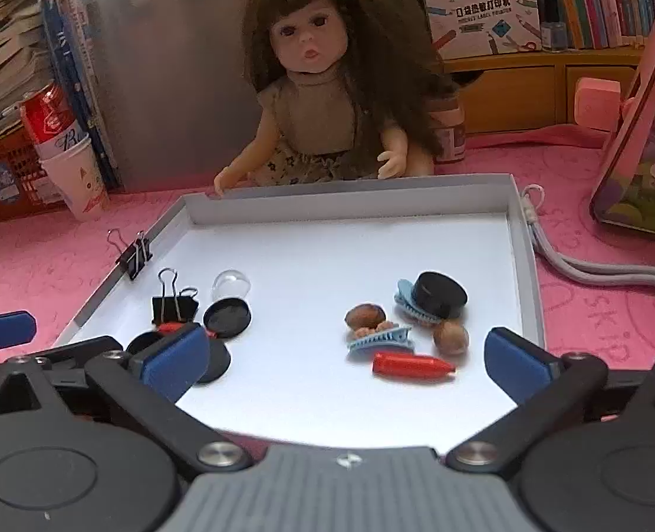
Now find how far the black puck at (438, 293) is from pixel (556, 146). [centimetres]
26.3 centimeters
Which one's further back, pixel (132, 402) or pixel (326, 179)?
pixel (326, 179)
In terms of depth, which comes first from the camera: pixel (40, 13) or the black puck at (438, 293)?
the black puck at (438, 293)
